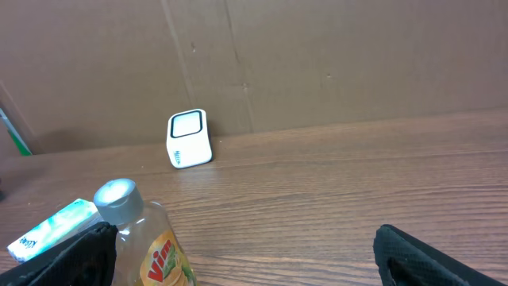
Input: how far is the bottle at (152, 262) away from the gripper tips
Use m.
Output: 0.152 m
